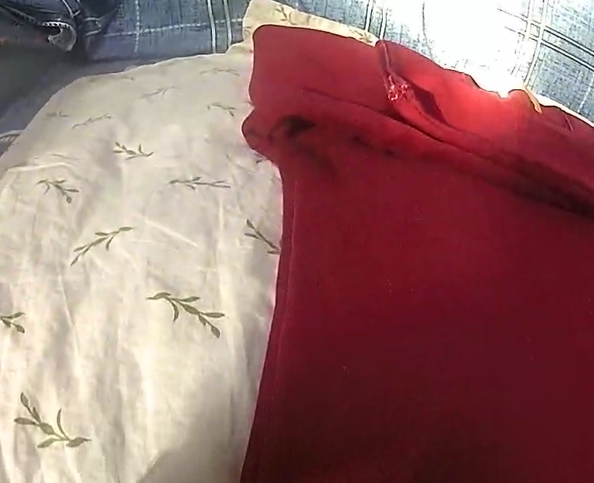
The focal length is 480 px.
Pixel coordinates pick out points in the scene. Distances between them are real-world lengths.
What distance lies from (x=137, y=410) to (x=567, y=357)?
15.6 cm

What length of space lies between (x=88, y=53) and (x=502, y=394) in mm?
460

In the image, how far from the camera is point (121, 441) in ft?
0.362

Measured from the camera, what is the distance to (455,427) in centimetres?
13.0

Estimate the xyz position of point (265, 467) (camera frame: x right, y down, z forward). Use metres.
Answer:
(-0.008, 0.057, 0.111)

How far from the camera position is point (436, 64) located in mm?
298

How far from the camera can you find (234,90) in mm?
314

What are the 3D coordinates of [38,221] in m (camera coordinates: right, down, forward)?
(-0.108, -0.014, 0.182)

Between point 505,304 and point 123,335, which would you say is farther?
point 505,304

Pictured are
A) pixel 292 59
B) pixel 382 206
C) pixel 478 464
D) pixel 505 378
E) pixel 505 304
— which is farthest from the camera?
pixel 292 59

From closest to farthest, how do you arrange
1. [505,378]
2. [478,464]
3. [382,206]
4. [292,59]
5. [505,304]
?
[478,464] < [505,378] < [505,304] < [382,206] < [292,59]

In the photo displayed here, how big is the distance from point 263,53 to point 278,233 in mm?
171

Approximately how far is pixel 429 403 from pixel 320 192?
0.108 m

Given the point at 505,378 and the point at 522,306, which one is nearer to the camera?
the point at 505,378

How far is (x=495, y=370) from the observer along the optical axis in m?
0.150

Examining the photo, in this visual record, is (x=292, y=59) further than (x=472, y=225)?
Yes

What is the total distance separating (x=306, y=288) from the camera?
0.533 feet

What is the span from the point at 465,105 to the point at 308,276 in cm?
17.7

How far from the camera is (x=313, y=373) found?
135 millimetres

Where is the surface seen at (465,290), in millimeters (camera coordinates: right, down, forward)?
(65, 16, 178)

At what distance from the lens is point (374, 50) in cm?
29.7

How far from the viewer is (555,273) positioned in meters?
0.201

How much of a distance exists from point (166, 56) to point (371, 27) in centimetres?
19.7
